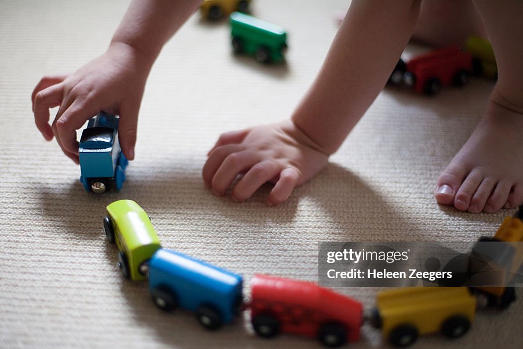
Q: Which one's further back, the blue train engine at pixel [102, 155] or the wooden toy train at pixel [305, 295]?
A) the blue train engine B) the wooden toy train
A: A) the blue train engine
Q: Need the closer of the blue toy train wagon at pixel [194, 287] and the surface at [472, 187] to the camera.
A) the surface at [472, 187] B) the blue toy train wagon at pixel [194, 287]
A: B) the blue toy train wagon at pixel [194, 287]
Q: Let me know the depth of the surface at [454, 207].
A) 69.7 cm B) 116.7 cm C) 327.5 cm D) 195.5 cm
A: A) 69.7 cm
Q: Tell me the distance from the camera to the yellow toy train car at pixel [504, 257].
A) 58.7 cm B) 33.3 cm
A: A) 58.7 cm
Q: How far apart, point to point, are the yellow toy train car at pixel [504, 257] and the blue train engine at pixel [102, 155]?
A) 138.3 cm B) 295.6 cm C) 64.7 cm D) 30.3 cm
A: D) 30.3 cm
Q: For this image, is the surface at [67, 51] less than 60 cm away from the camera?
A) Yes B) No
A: B) No
